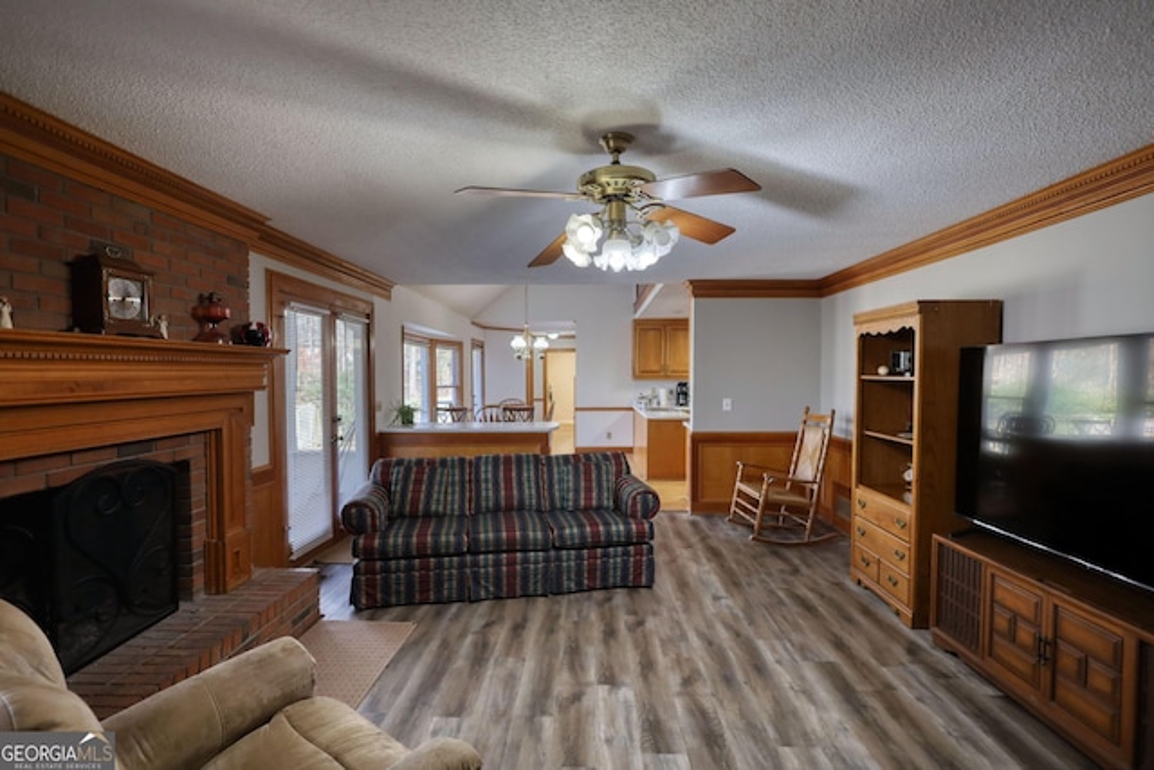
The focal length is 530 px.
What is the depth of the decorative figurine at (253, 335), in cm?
290.2
